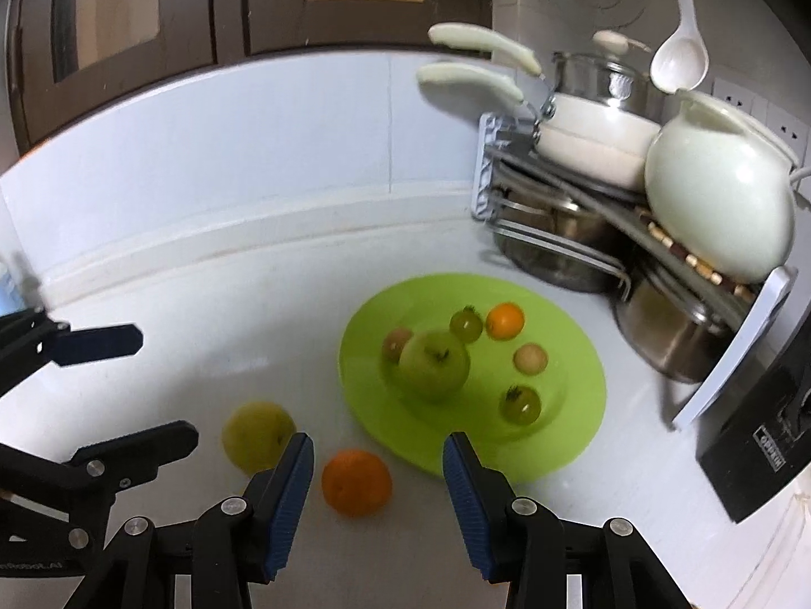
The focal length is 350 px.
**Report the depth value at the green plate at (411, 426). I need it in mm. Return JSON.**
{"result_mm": 227}

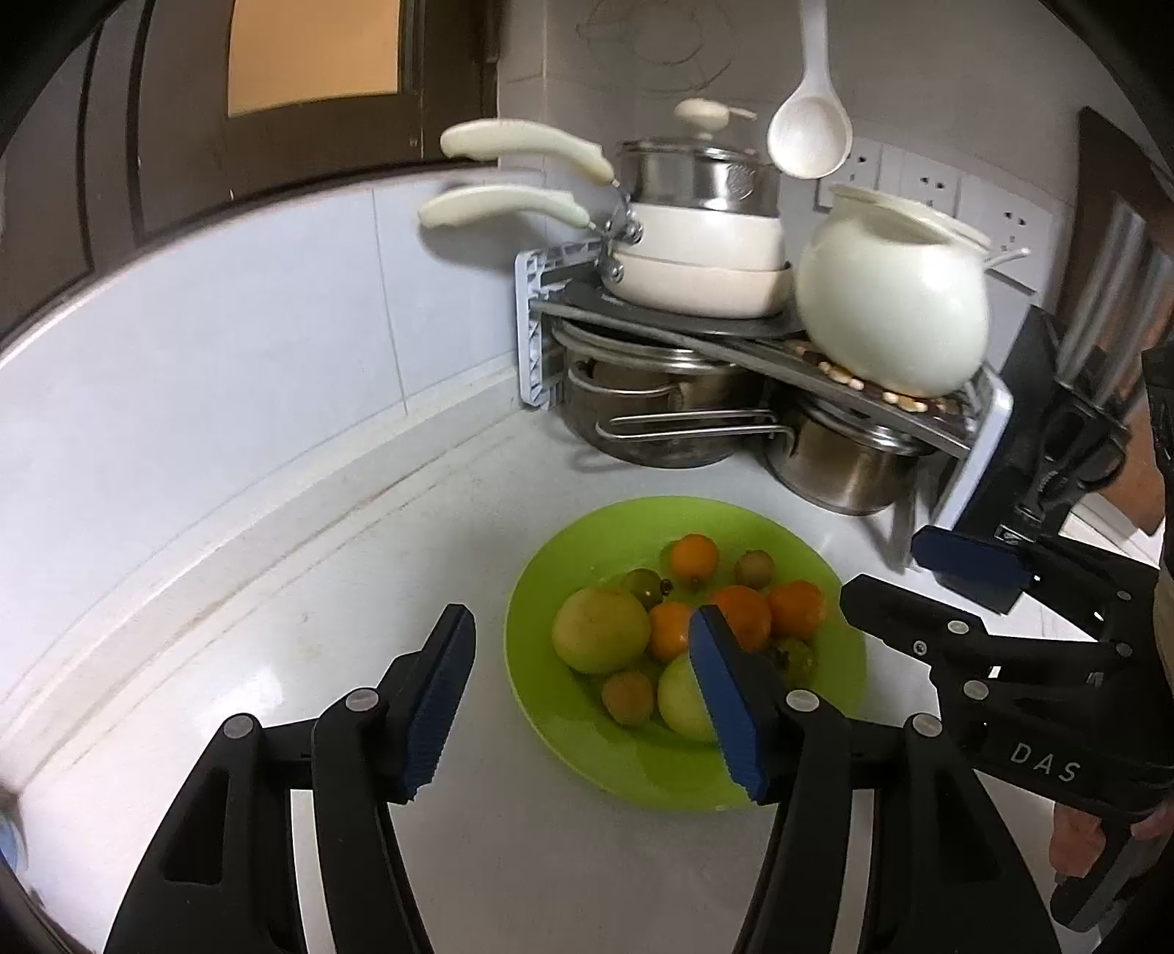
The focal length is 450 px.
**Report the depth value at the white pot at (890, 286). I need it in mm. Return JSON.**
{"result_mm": 201}

